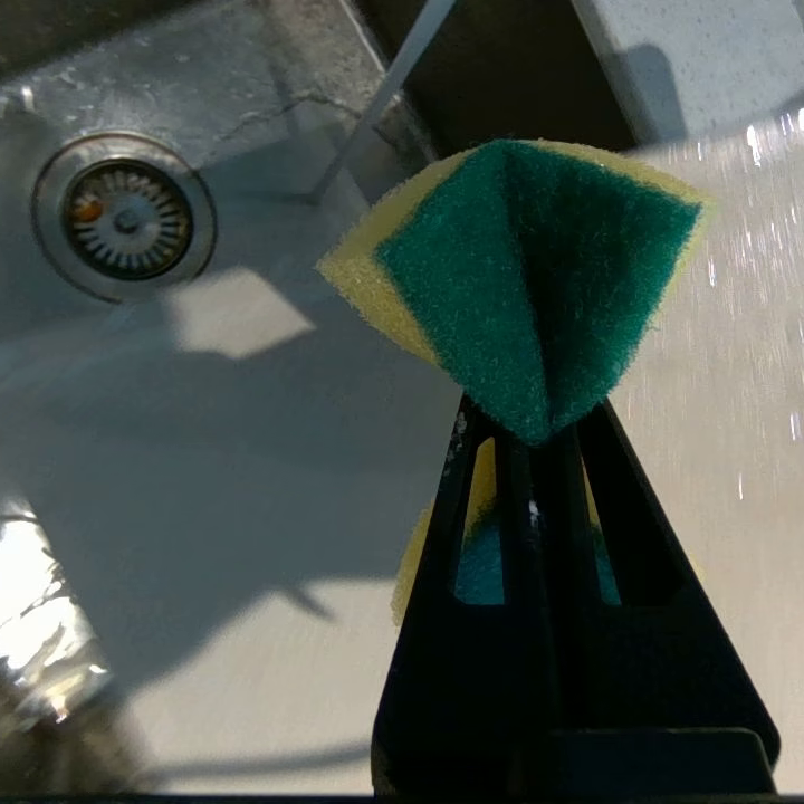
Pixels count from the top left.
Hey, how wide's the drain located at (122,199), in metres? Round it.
0.12 m
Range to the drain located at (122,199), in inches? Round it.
21 in
